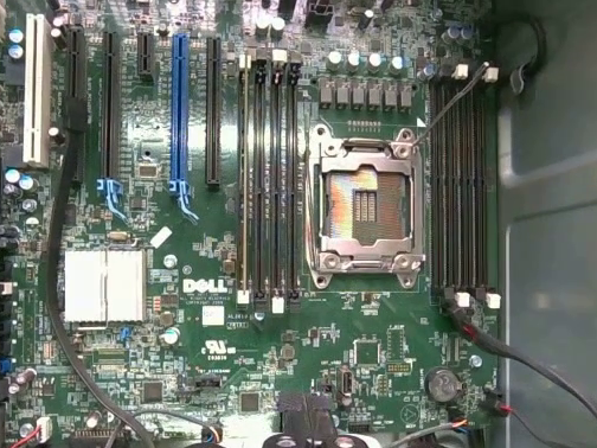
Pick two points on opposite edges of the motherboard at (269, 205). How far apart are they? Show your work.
Real span ≈ 31.0 cm
Edge pixels: (2, 208), (495, 204)
Span in the image = √((495 - 2)² + (208 - 204)²) = 493 px
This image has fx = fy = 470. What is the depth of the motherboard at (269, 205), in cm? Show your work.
Depth = focal length · real span / span in the image = 470 · 31.0 / 493 = 29.6 cm
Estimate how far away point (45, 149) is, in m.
0.271
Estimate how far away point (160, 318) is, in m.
0.282
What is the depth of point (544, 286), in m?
0.270
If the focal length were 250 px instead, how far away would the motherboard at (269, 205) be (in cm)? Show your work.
Depth = focal length · real span / span in the image = 250 · 31.0 / 493 = 15.7 cm
